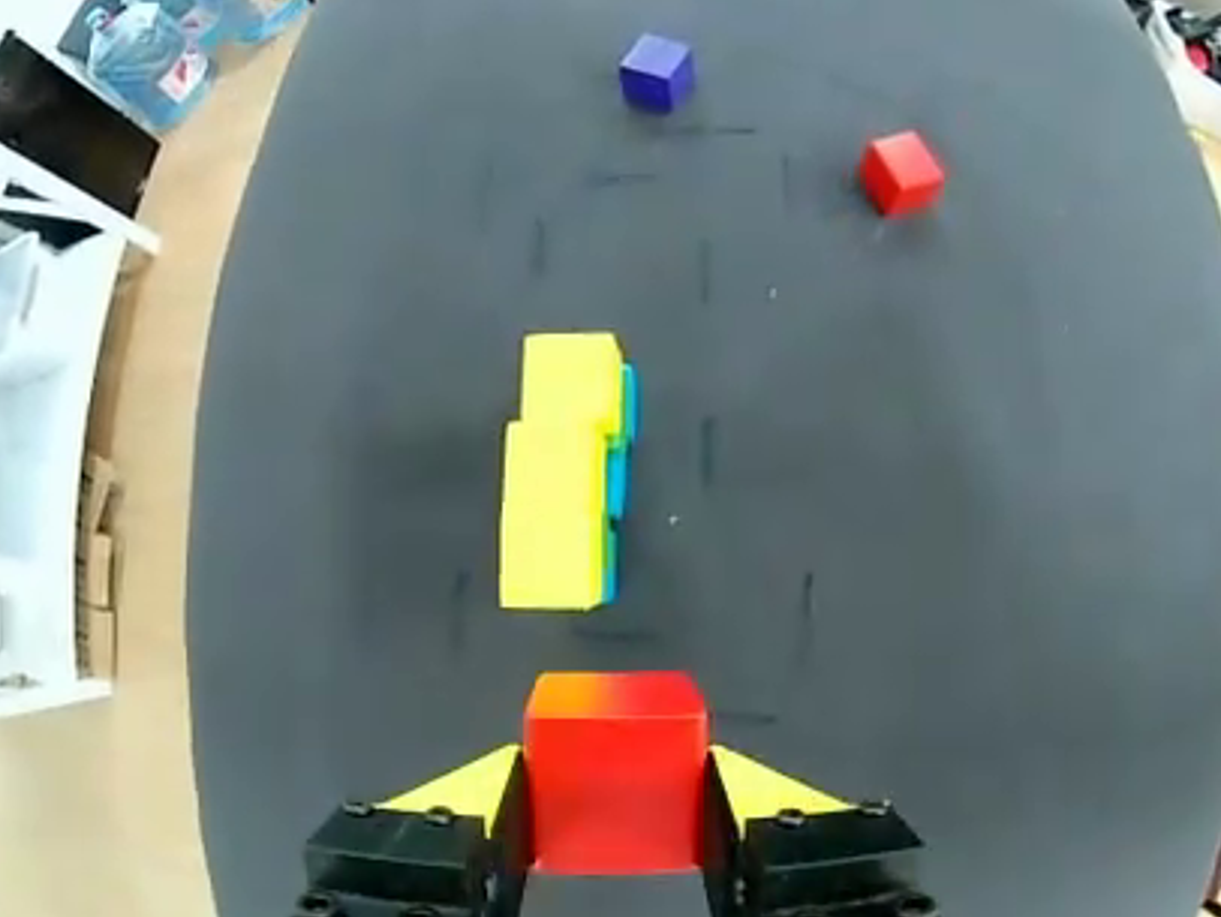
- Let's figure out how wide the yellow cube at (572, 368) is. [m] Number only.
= 0.033
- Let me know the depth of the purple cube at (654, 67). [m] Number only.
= 0.273
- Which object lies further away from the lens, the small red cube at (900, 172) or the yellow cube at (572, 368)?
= small red cube
